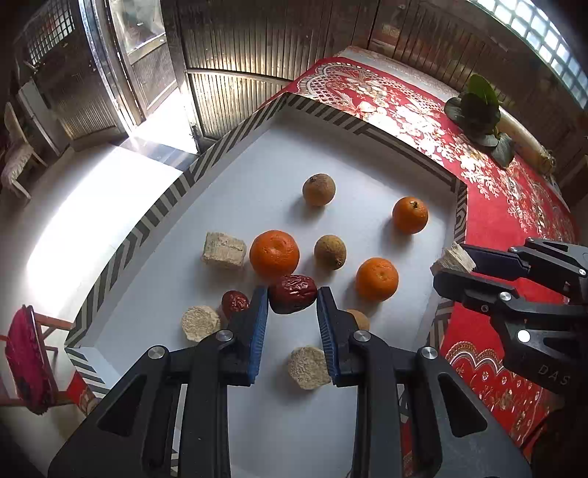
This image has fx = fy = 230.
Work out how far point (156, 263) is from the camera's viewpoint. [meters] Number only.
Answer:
0.161
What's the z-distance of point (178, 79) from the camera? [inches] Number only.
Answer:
30.7
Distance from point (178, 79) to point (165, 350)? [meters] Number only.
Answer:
1.185
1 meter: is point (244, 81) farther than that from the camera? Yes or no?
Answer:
no
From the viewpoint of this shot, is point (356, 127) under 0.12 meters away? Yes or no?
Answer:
no
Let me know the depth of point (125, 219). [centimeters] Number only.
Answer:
103.8
